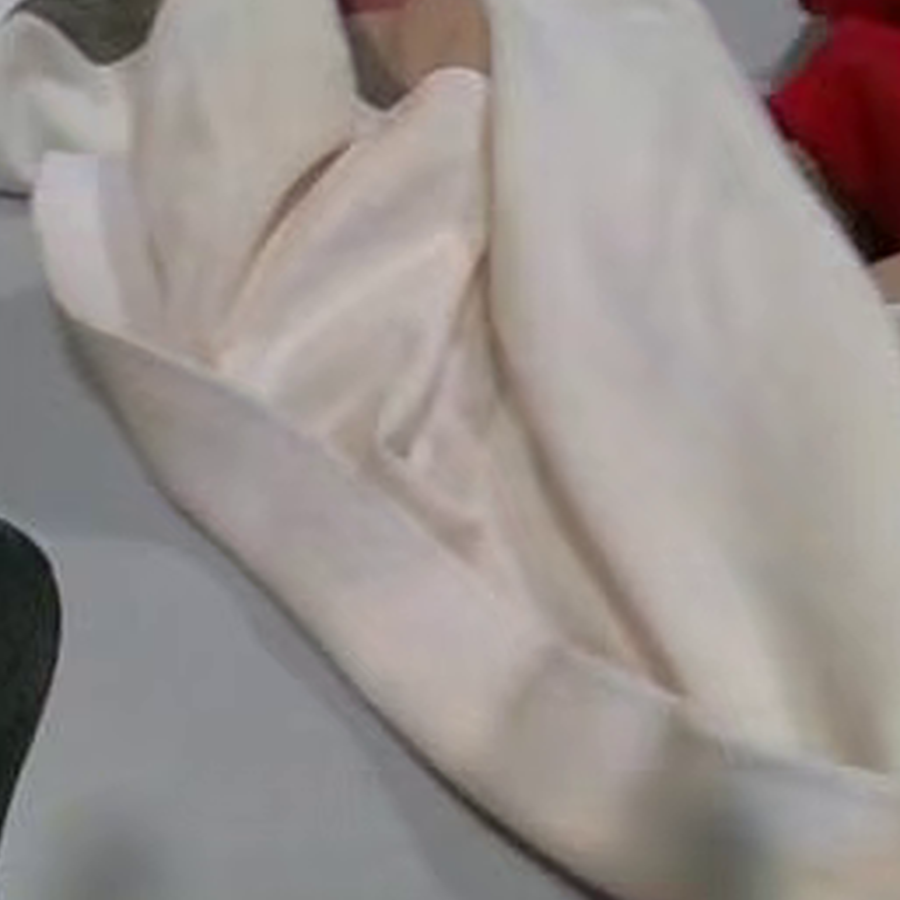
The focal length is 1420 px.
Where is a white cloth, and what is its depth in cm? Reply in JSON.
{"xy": [537, 386], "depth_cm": 24.8}
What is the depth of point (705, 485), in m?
0.224
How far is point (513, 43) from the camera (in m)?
0.333
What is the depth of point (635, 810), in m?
0.194
